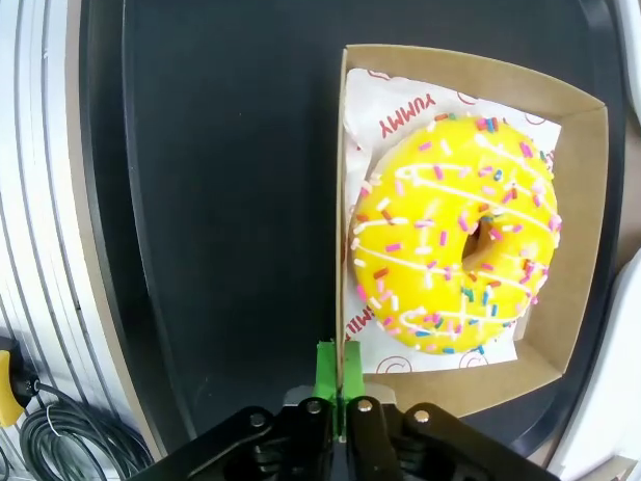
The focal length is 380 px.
how far away is the surface at (304, 139) from the camera in this shot
In m, please.
=> Around 0.142 metres
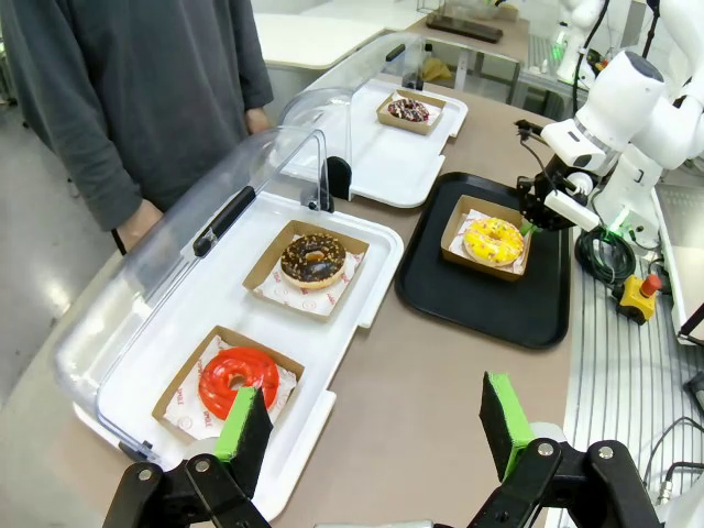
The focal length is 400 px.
how far away is the surface at (455, 397) from the camera in this shot
In m, please.
=> Around 0.459 metres
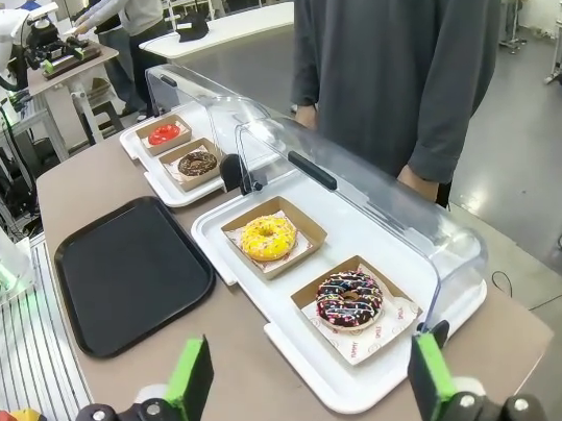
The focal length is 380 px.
how far away is the black tray at (128, 272) from the camera in this shot
In m, please.
=> Around 0.645 metres
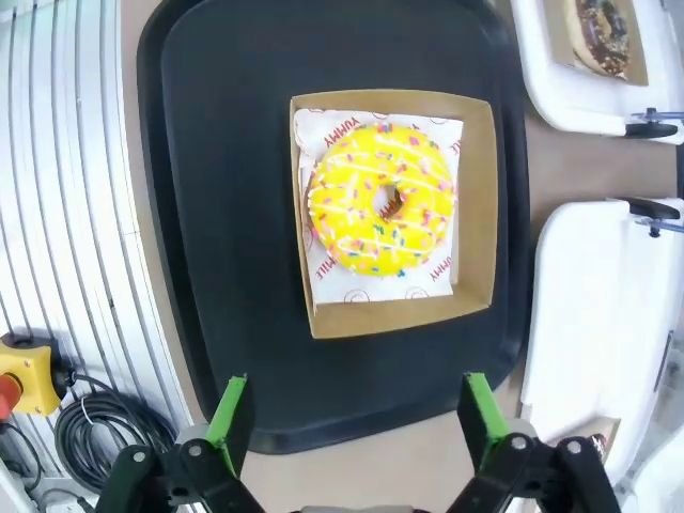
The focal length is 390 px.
how far away is the donut at (382, 199) from the camera in this shot
In m, please.
=> Around 0.228 metres
